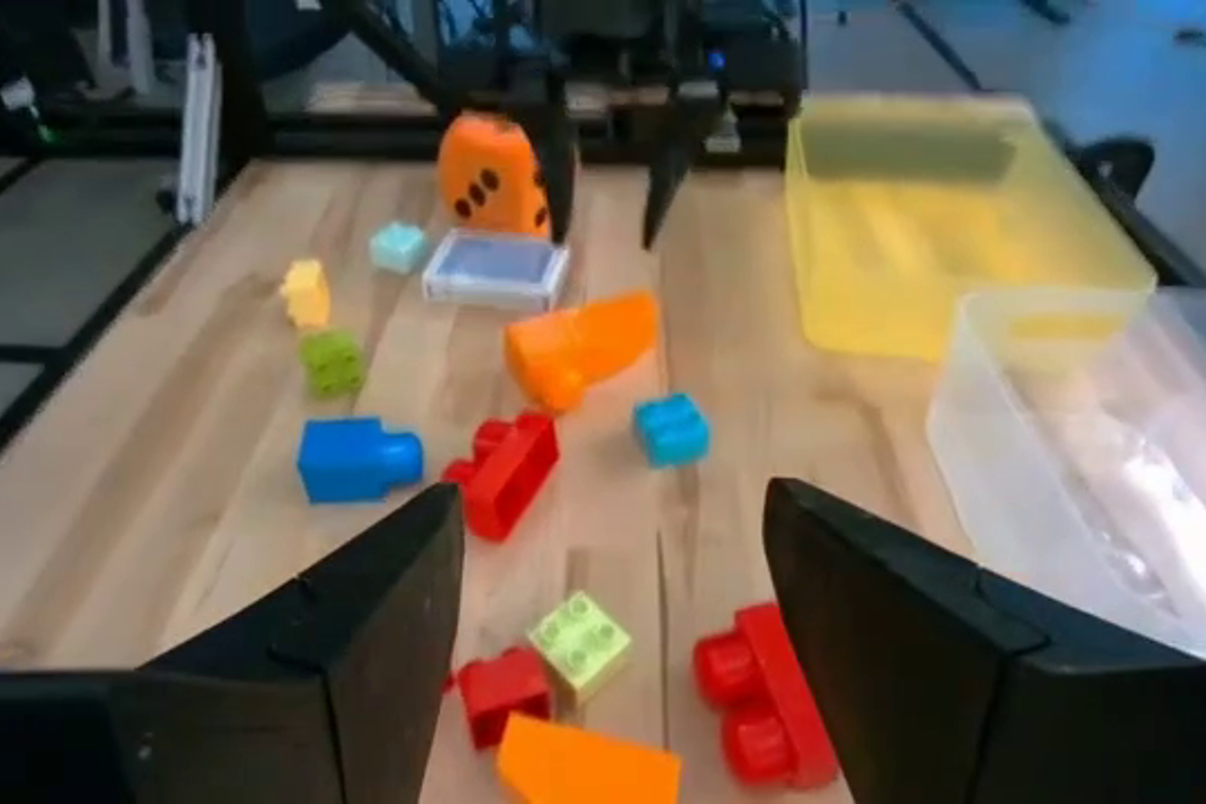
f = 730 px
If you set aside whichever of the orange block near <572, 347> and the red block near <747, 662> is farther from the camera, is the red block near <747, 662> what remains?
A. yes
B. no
A
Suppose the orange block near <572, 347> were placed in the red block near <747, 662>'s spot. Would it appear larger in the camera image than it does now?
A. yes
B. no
A
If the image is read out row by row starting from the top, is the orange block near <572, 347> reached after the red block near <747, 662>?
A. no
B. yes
A
